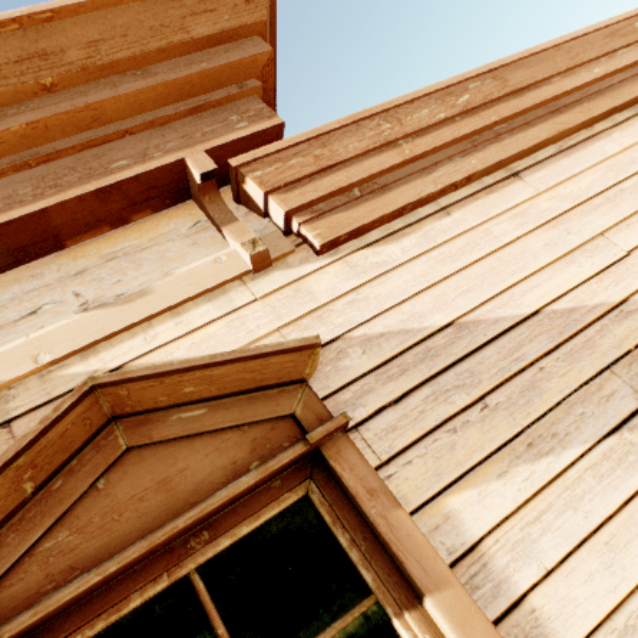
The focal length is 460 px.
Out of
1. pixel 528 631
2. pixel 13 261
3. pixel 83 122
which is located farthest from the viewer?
pixel 83 122

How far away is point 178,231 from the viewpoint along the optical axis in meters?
2.01

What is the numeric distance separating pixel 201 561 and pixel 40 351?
0.92 metres

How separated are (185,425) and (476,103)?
216 centimetres

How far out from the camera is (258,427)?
4.89ft

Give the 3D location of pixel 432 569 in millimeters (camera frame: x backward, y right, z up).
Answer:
(-1265, 314, -706)

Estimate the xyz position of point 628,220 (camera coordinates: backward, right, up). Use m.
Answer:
(-2.27, 1.41, 0.44)

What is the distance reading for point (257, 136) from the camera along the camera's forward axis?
2136mm

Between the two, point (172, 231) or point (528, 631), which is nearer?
point (528, 631)

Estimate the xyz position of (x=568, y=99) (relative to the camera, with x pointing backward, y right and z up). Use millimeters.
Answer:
(-2704, 1343, 1181)

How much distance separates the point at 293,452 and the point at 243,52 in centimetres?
187

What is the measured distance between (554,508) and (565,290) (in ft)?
3.05

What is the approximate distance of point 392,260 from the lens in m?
2.01

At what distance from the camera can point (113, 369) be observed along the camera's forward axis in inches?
62.3

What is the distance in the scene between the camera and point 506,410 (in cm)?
162

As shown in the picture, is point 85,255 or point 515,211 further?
point 515,211

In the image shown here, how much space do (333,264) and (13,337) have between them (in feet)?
4.18

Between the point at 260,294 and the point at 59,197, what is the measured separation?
2.87 feet

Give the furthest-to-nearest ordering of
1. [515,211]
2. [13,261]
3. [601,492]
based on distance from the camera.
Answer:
[515,211]
[13,261]
[601,492]

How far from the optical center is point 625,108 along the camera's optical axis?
2.83 meters

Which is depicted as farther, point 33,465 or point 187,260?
point 187,260

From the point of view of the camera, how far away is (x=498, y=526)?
54.3 inches

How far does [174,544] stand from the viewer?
130cm
